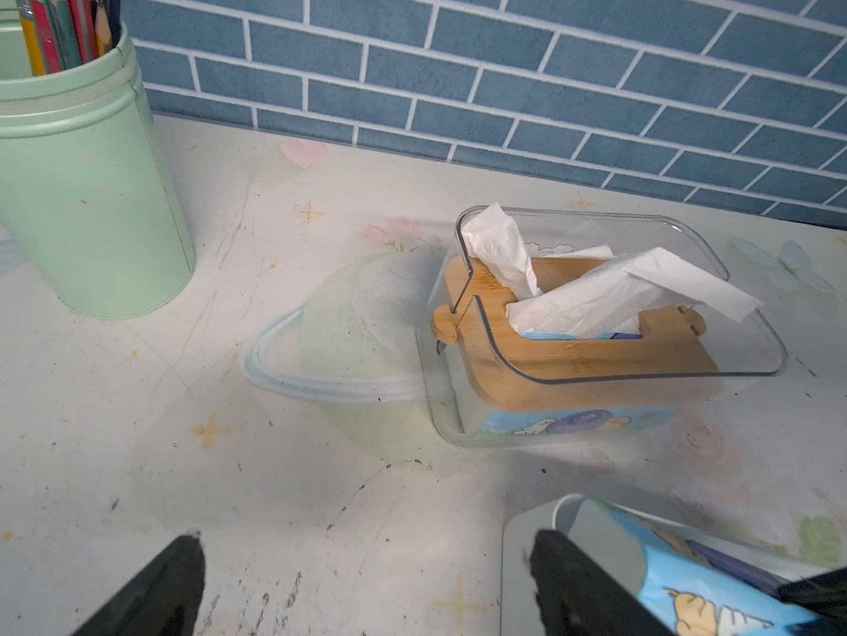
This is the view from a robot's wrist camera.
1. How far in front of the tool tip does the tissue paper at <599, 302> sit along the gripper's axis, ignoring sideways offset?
Approximately 13.8 centimeters.
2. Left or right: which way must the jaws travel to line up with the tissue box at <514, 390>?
I'd say right.
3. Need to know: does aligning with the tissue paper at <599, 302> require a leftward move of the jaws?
nope
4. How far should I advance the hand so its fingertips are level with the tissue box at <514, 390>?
Still 10.0 centimeters.
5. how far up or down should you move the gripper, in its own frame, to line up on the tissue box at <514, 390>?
It's 2.9 centimeters down.
